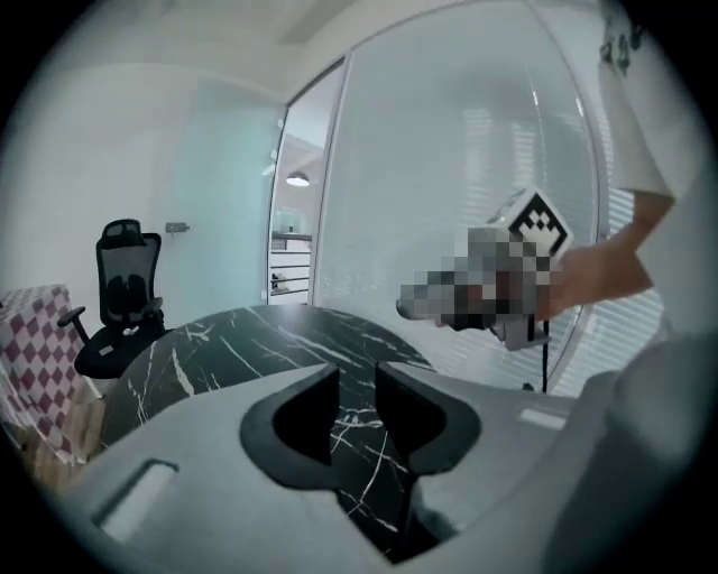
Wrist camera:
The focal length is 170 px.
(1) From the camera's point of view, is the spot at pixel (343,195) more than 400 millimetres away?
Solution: yes
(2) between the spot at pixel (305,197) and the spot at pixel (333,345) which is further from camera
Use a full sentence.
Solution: Given the spot at pixel (305,197) and the spot at pixel (333,345), the farther one from the lens is the spot at pixel (305,197).
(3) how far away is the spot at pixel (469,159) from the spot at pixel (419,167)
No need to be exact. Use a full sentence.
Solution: A straight line from the spot at pixel (419,167) to the spot at pixel (469,159) would be 181 millimetres long.
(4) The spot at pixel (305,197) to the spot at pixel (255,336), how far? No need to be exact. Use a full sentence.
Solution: The segment joining the spot at pixel (305,197) and the spot at pixel (255,336) has a length of 2357 millimetres.
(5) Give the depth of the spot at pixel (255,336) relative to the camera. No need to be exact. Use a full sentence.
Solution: The camera sees the spot at pixel (255,336) at a depth of 459 millimetres.
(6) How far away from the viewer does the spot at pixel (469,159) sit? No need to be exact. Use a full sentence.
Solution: Relative to the camera, the spot at pixel (469,159) sits at a depth of 419 millimetres.
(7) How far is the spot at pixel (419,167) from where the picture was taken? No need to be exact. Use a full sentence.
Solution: The spot at pixel (419,167) sits 535 millimetres from the camera.
